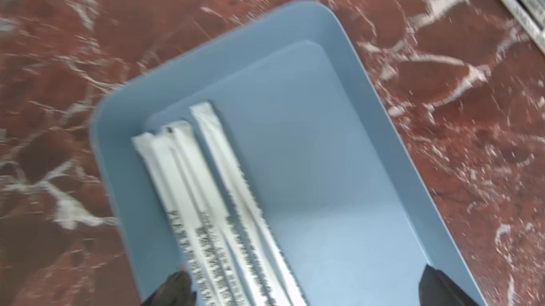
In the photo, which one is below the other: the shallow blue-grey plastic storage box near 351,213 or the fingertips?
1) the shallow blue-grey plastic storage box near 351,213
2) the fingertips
2
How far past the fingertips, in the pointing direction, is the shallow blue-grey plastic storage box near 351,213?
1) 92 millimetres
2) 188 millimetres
1
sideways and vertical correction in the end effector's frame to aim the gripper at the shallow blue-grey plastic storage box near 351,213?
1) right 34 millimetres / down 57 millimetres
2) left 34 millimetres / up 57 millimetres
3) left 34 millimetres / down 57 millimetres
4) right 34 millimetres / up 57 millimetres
1
